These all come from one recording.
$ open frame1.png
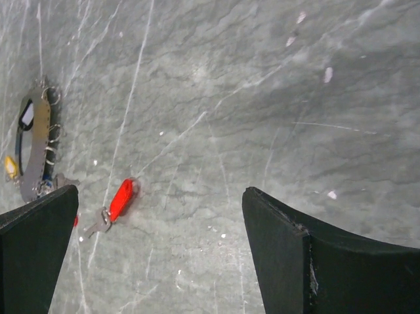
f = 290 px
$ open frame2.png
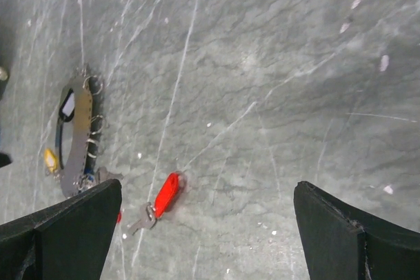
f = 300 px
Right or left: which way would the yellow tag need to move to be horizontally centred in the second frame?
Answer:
right
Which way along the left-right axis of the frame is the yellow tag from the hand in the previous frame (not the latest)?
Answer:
left
